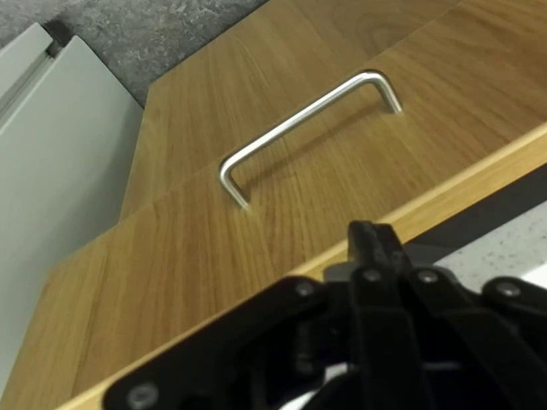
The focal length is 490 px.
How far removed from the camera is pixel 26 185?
1.816 ft

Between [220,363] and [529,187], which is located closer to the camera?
[220,363]

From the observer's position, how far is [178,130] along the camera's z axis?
626 millimetres

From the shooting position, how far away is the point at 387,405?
7.6cm

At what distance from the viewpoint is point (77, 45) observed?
2.996 feet

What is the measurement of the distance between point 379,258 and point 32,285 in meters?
0.436

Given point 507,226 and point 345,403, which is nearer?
point 345,403

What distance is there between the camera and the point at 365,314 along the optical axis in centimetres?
10.3

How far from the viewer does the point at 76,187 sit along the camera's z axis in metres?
0.638

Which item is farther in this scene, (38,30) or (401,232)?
(38,30)

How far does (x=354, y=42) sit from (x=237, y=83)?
0.182 meters

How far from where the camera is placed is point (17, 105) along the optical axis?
63.5 cm

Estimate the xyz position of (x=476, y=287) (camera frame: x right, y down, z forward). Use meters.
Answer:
(0.084, 0.034, 0.202)

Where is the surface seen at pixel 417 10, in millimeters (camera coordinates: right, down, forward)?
(137, -186, 460)

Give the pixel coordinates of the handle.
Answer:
(297, 119)

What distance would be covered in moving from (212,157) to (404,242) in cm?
30.6

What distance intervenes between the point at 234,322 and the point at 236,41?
2.418 ft

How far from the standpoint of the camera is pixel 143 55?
0.995 meters
